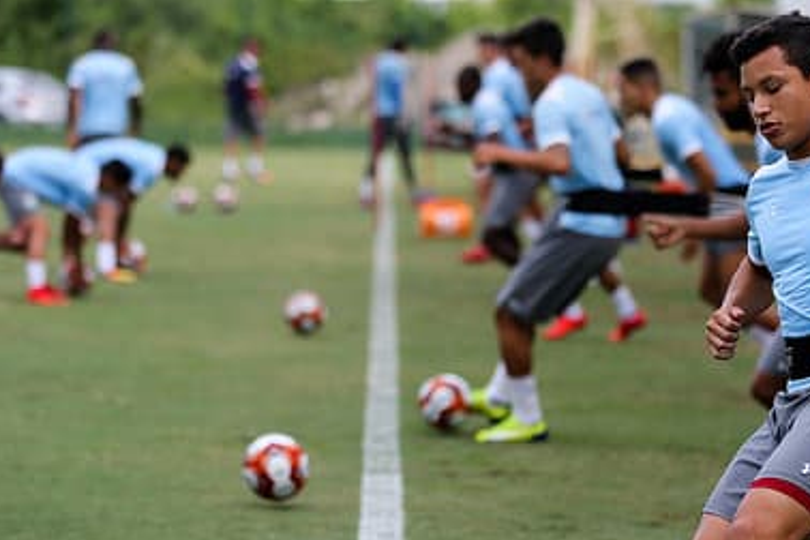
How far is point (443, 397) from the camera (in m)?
12.73
